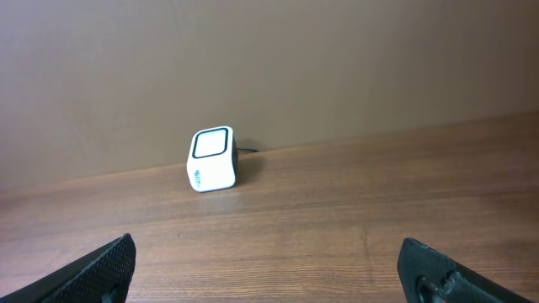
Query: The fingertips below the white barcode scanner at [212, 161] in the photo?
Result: yes
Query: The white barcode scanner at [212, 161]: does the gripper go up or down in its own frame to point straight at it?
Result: down
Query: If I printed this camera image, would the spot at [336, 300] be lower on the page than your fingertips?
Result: yes
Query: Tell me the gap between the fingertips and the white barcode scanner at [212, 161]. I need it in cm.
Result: 42.9
